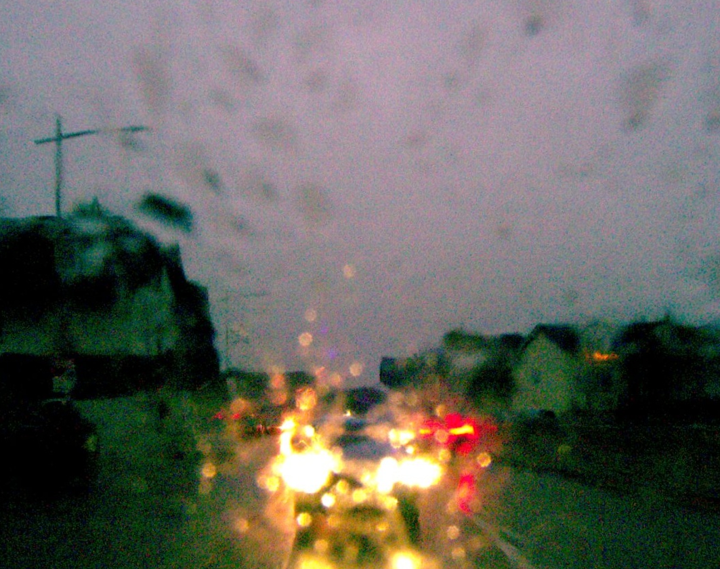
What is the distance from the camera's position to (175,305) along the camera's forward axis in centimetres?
3490

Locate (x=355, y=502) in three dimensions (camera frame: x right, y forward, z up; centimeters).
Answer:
(-6, 775, -285)

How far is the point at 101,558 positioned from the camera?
6726 millimetres

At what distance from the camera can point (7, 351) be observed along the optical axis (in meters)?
24.8

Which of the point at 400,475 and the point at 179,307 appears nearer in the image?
the point at 400,475

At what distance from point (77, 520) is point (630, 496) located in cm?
956

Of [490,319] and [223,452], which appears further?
[490,319]

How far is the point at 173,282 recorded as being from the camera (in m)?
34.0

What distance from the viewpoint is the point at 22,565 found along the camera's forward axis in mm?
6380

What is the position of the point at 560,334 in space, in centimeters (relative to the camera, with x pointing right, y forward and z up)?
(1808, 5510, -454)

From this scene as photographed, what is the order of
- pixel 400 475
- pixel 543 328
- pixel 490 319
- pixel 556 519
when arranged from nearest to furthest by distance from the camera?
pixel 400 475
pixel 556 519
pixel 543 328
pixel 490 319

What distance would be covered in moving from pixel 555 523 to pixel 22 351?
2305 centimetres

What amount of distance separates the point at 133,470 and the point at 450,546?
1292 centimetres

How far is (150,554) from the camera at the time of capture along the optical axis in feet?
23.1

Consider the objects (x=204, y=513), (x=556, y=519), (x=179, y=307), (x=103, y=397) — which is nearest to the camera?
(x=556, y=519)

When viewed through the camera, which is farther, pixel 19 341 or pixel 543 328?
pixel 543 328

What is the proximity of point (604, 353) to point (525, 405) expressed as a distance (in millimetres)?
9563

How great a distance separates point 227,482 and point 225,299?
20844 millimetres

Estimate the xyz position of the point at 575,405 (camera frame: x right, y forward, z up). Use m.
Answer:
(18.61, 51.55, -10.32)

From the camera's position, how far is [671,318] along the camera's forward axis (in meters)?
45.4

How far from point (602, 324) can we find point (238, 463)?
136 feet

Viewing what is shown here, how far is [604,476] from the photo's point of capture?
1292 cm

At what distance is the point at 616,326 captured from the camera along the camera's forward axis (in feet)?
191
